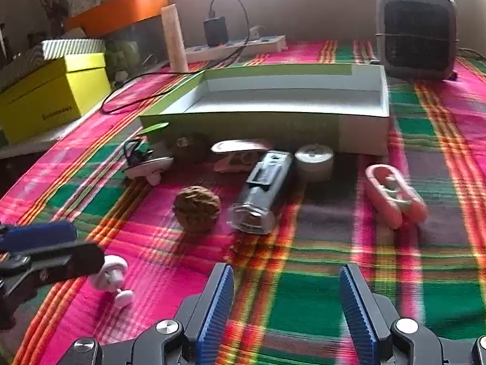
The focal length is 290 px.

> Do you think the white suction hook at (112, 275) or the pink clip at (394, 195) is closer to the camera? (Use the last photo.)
The white suction hook
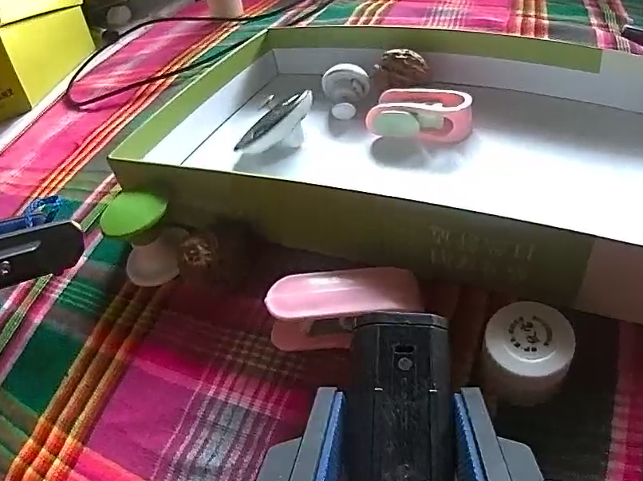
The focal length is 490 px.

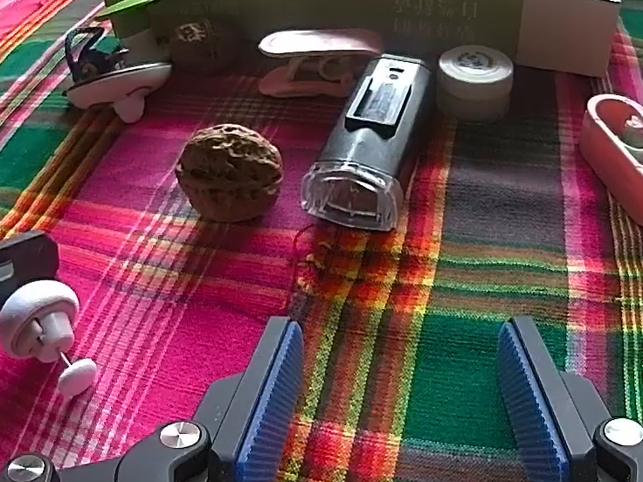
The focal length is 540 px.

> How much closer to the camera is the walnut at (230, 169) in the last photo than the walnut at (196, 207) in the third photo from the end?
0.029 m
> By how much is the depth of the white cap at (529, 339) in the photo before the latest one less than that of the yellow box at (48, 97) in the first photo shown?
0.273 m
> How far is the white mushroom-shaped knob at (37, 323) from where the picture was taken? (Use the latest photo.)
Roughly 0.113 m
